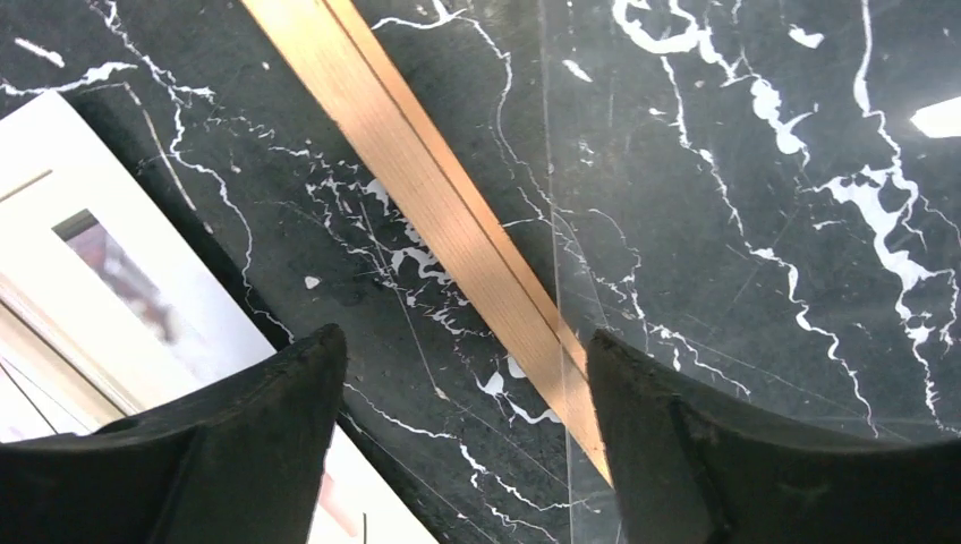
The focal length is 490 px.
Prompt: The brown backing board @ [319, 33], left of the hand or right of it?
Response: left

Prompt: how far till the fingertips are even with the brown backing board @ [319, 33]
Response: ~1.3 in

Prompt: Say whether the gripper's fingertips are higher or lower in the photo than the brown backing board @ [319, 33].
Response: lower

